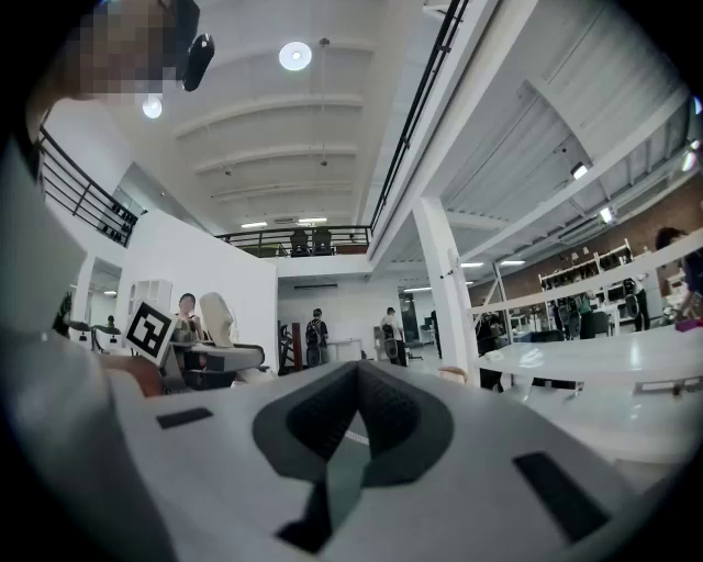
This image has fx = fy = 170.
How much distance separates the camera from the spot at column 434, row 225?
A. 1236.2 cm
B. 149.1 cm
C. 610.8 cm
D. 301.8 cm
B
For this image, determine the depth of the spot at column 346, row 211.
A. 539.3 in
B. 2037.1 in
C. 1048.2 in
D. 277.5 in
D
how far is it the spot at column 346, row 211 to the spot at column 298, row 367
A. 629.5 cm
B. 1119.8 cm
A
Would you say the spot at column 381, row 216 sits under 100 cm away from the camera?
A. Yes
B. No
B
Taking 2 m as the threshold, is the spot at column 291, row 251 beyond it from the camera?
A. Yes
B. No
A
